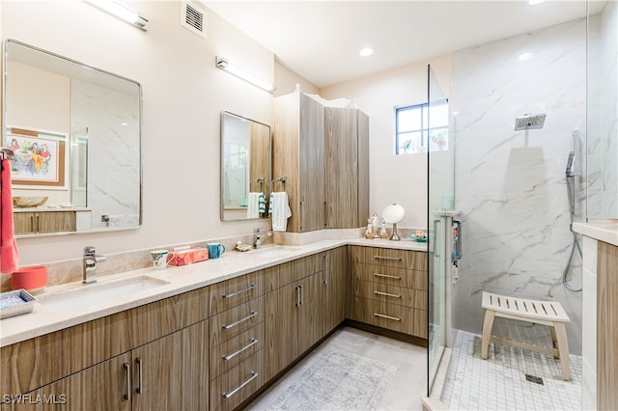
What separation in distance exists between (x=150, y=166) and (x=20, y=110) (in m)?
0.63

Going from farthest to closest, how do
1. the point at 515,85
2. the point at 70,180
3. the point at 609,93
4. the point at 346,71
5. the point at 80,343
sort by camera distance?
the point at 346,71 > the point at 515,85 > the point at 609,93 > the point at 70,180 > the point at 80,343

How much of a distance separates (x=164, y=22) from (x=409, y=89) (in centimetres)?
244

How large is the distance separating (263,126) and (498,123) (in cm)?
228

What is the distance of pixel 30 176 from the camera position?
1342mm

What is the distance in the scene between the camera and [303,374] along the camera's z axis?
2.09 meters

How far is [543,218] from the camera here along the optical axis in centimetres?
248

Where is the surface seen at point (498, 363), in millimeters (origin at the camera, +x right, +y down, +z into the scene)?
(1517, 1262, 2205)

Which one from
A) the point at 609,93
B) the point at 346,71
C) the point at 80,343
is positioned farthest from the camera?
the point at 346,71

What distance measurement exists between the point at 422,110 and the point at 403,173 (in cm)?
73

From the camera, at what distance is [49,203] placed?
55.0 inches

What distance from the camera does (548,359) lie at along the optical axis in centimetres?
224

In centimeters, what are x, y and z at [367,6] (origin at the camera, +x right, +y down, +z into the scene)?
(46, -155, 215)

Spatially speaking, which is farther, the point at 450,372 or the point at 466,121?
the point at 466,121

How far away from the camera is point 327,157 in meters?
3.03

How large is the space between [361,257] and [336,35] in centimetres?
211

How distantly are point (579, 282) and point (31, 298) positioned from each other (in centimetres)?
362

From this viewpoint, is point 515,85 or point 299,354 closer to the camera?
point 299,354

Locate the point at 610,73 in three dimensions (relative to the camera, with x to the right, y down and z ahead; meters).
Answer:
(2.08, -0.91, 1.90)

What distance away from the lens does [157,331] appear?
1251 mm

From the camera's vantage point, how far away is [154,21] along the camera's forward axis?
1.83 m

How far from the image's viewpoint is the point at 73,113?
1.49 m

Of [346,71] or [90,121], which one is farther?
[346,71]
